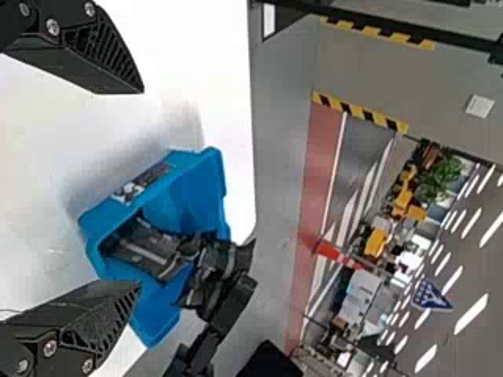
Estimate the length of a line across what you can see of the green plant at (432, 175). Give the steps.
True size: about 74.5 cm
Edges: (424, 171), (447, 184)
Apparent size = sqrt((447 - 424)^2 + (184 - 171)^2) = 26 px
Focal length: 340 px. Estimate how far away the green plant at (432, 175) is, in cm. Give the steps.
Distance from the camera = focal length * true size / apparent size = 340 * 74.5 / 26 = 974.2 cm
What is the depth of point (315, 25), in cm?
235.6
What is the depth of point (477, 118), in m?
2.142
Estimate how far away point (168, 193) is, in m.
0.581
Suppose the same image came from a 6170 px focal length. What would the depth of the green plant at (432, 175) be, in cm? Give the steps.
Distance from the camera = focal length * true size / apparent size = 6170 * 74.5 / 26 = 17679.4 cm
